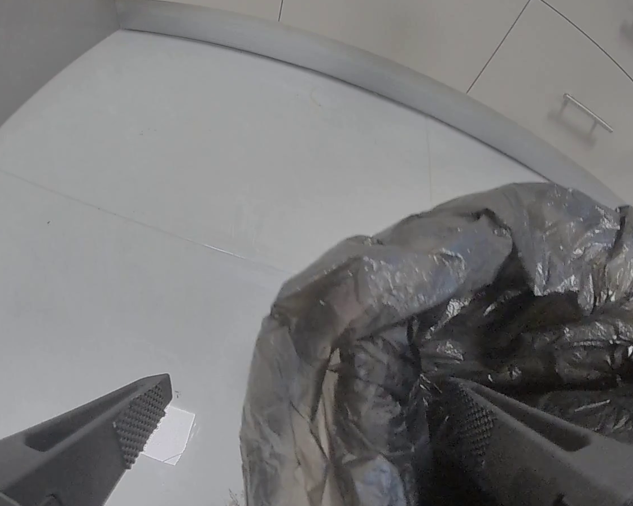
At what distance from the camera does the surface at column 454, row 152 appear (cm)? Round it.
Around 57 cm.
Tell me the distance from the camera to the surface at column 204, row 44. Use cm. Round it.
About 53 cm.
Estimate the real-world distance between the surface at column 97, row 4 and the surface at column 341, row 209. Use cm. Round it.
My estimate is 68 cm.
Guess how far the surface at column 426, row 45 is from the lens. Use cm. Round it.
About 43 cm.
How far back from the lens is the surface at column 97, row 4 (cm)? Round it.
About 39 cm.
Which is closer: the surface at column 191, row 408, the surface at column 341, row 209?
The surface at column 191, row 408, by the look of it.
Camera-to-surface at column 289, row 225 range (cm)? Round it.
Close to 38 cm.
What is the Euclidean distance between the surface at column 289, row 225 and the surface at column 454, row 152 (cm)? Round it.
Straight line: 42 cm.
